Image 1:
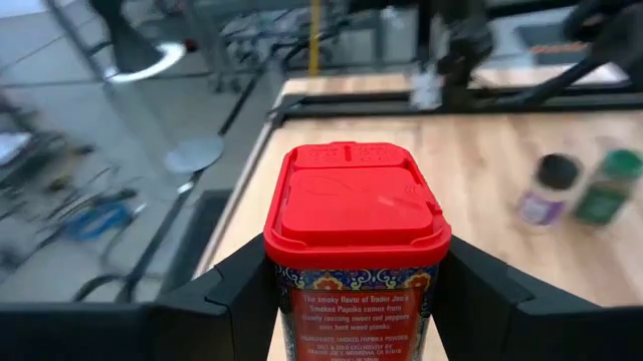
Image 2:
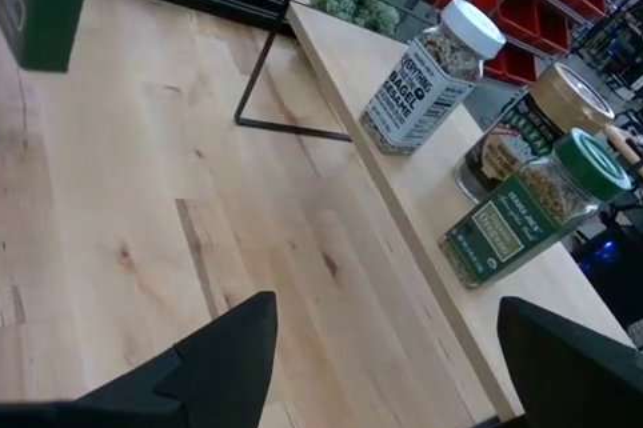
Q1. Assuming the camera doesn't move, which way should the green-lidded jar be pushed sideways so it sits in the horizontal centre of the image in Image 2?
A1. left

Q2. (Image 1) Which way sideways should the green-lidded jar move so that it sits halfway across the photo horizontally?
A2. left

